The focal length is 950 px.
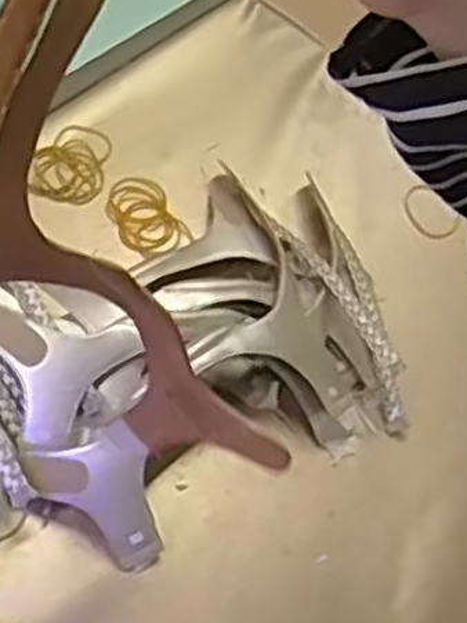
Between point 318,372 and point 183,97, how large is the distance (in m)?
0.258

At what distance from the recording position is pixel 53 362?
550mm

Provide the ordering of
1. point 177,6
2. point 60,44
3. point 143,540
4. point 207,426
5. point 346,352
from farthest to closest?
point 177,6
point 346,352
point 143,540
point 207,426
point 60,44

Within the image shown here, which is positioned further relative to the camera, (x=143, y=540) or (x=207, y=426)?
(x=143, y=540)

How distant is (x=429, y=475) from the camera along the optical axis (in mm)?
617

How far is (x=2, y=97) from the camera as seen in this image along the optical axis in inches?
10.98

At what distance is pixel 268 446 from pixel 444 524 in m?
0.188

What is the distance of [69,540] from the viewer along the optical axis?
1.782ft

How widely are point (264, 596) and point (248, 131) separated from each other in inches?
13.47

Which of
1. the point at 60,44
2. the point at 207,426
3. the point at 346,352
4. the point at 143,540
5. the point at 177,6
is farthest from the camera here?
the point at 177,6

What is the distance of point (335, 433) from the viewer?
0.604 m

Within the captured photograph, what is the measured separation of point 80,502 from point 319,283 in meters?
0.221

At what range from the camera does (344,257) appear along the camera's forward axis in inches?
26.56

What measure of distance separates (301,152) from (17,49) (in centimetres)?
46.2

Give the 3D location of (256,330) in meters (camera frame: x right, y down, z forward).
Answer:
(0.013, 0.012, 0.579)

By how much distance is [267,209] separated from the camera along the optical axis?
0.695 metres

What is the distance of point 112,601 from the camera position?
530 mm

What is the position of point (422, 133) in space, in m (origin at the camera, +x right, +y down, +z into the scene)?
(0.065, -0.063, 0.344)

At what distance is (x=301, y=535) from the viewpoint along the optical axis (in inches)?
22.62

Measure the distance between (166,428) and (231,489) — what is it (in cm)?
11.3

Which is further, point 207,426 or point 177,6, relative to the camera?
point 177,6

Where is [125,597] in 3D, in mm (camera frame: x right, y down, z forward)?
(-61, 161, 533)
